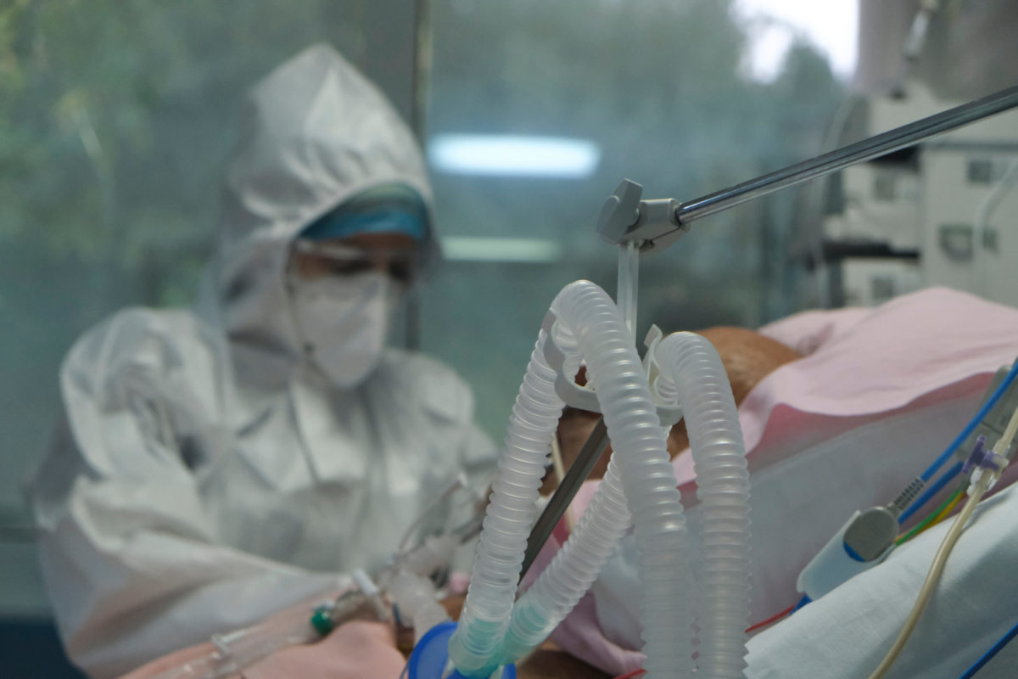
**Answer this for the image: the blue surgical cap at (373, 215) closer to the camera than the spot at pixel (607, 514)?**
Nope.

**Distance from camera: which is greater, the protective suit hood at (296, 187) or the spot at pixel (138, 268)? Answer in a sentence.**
Between the protective suit hood at (296, 187) and the spot at pixel (138, 268), the greater distance from the camera belongs to the spot at pixel (138, 268).

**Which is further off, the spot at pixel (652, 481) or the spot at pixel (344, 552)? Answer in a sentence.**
Comparing the spot at pixel (652, 481) with the spot at pixel (344, 552), the object at greater depth is the spot at pixel (344, 552).

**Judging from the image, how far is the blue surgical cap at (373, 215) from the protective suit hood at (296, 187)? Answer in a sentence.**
The real-world distance between the blue surgical cap at (373, 215) and the protective suit hood at (296, 187) is approximately 0.09 m.

